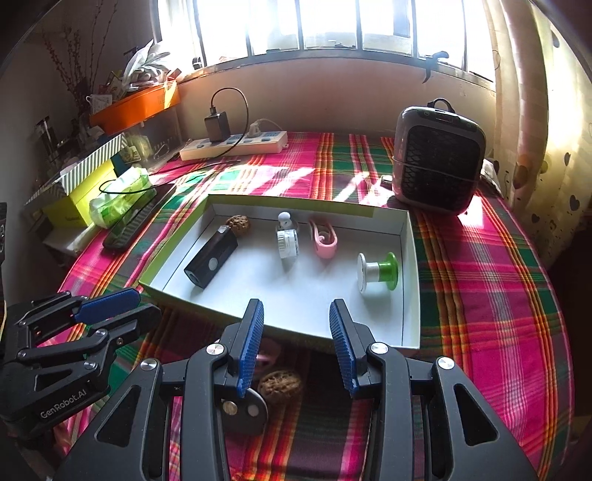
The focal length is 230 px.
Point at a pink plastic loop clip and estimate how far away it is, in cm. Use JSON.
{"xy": [323, 236], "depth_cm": 23.3}
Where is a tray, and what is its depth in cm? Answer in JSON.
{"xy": [296, 291], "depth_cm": 20.6}
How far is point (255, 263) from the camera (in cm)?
23.2
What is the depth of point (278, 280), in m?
0.216
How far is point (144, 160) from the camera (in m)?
0.485
